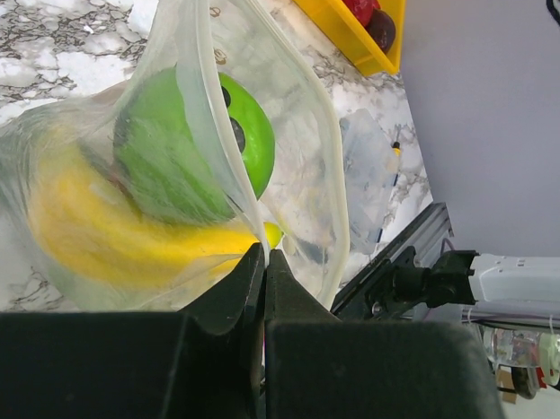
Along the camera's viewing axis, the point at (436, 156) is 82.2 centimetres out.
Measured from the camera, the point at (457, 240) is 86.5 centimetres away.
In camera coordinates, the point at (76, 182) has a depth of 21.8 centimetres.
